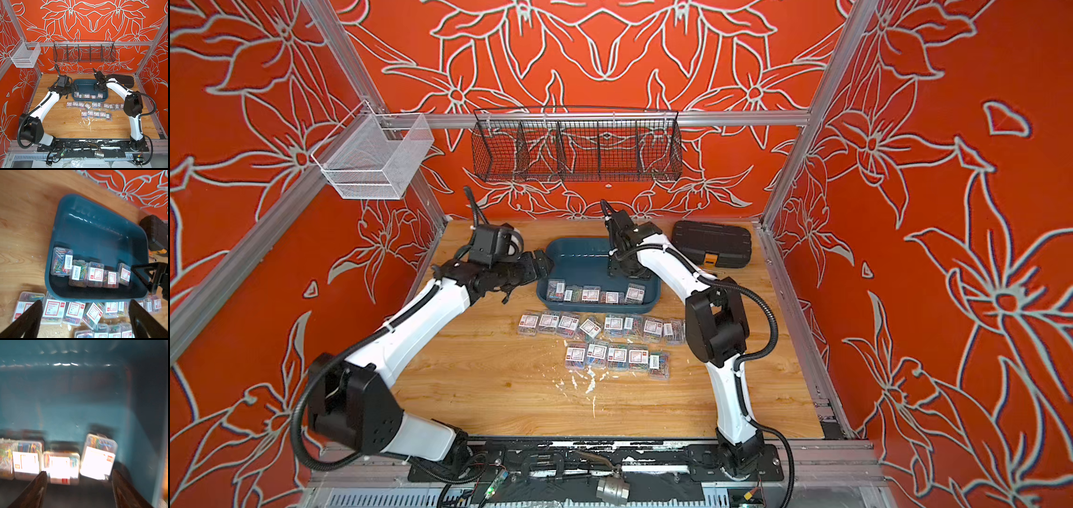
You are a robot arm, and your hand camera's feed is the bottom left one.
1. Give the depth of the end box seen at (x=98, y=456) relative to the camera. Report lengths in cm. Digits only.
16.5
2. Let's figure out how wide the end box seen at (x=98, y=456) is. Report lengths in cm. Digits only.
5.7
